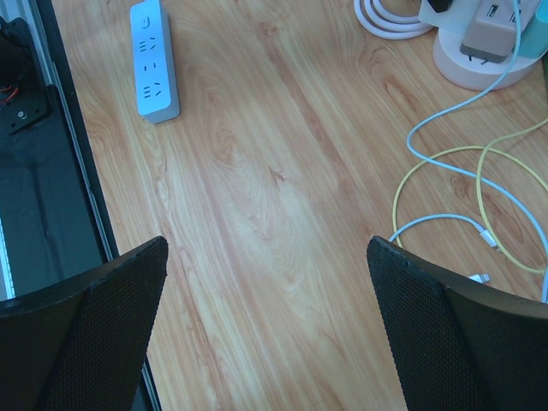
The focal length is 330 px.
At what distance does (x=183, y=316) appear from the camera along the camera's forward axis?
0.345 metres

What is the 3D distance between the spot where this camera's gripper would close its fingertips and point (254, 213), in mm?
208

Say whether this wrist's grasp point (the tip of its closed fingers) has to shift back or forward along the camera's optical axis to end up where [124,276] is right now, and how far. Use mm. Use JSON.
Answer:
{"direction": "back", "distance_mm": 42}

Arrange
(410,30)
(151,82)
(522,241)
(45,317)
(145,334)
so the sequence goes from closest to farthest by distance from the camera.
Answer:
(45,317)
(145,334)
(522,241)
(410,30)
(151,82)

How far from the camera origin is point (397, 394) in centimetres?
28.5

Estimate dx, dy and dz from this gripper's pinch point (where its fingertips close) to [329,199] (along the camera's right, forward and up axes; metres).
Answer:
(0.062, 0.194, 0.025)

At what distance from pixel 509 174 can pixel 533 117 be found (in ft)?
0.210

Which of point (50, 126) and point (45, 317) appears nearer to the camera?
point (45, 317)

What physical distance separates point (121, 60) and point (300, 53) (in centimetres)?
25.1

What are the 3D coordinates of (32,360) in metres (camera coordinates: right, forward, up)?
(-0.048, 0.066, -0.031)

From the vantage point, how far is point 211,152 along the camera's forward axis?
387 millimetres

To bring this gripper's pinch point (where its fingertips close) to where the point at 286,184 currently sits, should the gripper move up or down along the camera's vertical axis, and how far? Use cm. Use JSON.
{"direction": "up", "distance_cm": 4.1}

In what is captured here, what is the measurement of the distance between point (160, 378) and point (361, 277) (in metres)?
0.226

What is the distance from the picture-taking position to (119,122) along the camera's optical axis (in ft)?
1.408

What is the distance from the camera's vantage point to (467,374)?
77 mm

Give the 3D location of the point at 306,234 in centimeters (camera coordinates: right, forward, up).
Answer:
(3.6, 33.9, -3.1)

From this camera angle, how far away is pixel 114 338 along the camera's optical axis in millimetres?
100

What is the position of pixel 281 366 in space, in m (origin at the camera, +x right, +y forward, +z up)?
(0.010, 0.312, -0.153)

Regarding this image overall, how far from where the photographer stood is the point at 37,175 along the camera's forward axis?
430mm

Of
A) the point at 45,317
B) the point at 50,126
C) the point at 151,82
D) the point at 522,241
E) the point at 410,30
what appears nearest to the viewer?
the point at 45,317

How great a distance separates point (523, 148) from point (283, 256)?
253 mm

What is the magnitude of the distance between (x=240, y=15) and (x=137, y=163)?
0.765 feet

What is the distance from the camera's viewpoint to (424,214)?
318mm

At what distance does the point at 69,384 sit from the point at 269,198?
0.287m

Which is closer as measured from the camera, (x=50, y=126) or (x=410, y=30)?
(x=410, y=30)

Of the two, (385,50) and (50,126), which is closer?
(385,50)

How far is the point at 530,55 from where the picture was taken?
0.987 feet
